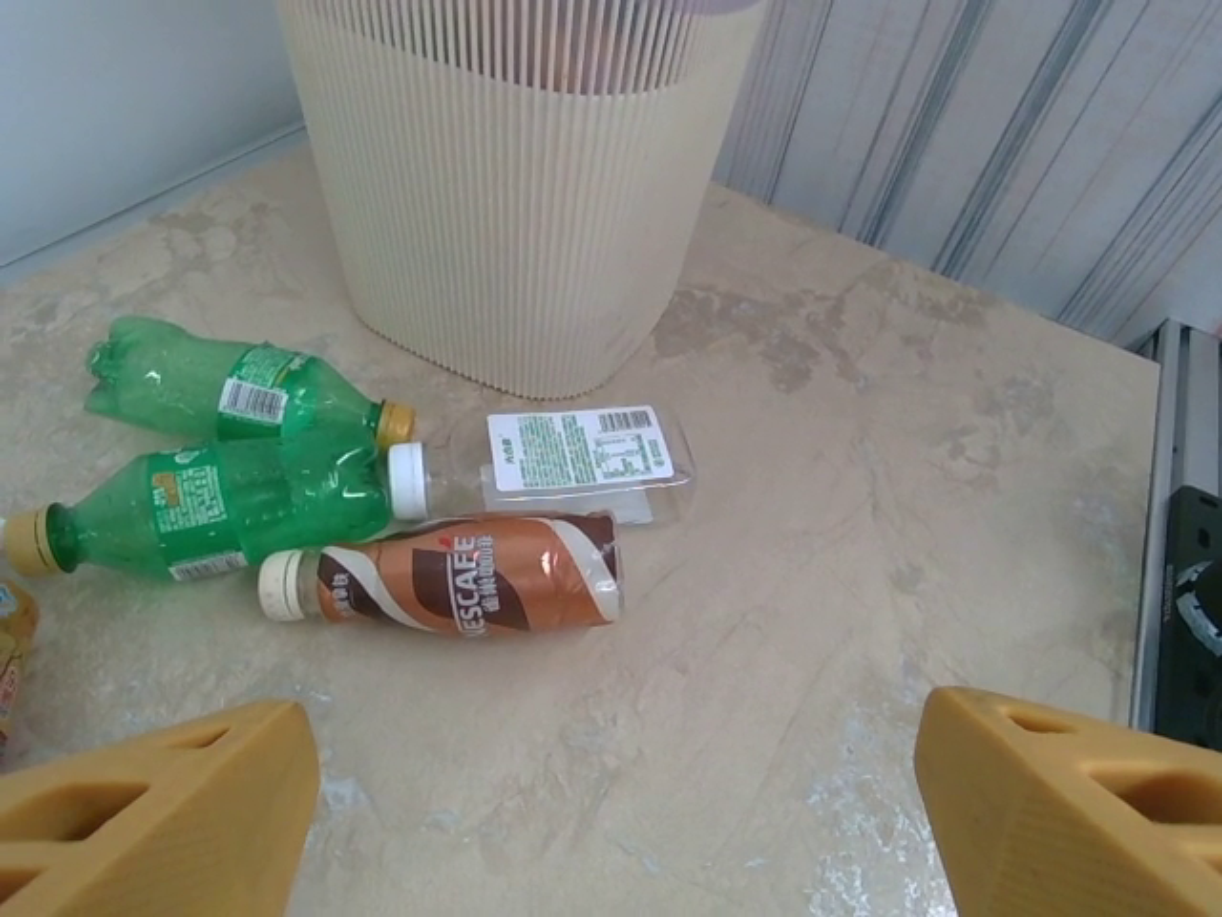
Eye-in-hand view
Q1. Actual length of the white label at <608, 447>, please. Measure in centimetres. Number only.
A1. 9.1

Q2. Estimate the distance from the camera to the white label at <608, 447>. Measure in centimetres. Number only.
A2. 39.6

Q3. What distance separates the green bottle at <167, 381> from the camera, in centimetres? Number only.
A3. 37.1

